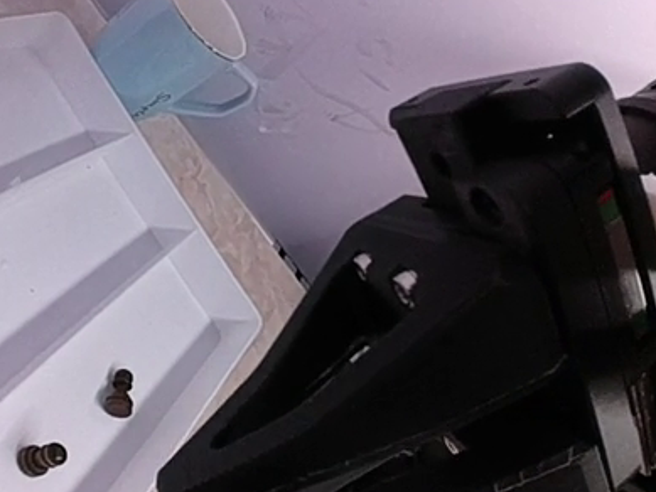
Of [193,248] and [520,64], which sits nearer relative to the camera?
[193,248]

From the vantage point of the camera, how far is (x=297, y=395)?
115 millimetres

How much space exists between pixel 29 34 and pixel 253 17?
0.784 feet

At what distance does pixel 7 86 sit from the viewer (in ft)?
1.096

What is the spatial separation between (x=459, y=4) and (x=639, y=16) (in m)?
0.172

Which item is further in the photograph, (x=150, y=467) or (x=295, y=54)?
(x=295, y=54)

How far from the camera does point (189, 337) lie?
0.395 metres

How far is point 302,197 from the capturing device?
0.624 m

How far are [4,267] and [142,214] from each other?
130mm

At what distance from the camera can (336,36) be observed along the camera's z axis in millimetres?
533

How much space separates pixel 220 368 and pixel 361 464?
0.939ft

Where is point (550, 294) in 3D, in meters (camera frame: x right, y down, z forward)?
(0.035, 0.007, 0.090)

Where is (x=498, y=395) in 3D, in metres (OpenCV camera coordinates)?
(0.027, 0.024, 0.091)

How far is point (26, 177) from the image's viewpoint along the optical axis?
32.4 centimetres

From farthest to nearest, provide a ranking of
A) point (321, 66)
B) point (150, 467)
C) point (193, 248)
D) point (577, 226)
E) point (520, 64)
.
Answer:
1. point (321, 66)
2. point (520, 64)
3. point (193, 248)
4. point (150, 467)
5. point (577, 226)

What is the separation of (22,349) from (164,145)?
0.242m

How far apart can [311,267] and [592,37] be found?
38.1 cm

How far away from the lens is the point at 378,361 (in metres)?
0.092

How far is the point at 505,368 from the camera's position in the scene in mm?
90

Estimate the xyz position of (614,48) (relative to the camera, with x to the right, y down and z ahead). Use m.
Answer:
(0.269, -0.183, 0.491)

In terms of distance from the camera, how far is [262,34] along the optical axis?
1.782 ft

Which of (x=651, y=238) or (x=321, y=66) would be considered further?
(x=321, y=66)

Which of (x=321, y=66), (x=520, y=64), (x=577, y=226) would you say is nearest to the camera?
(x=577, y=226)
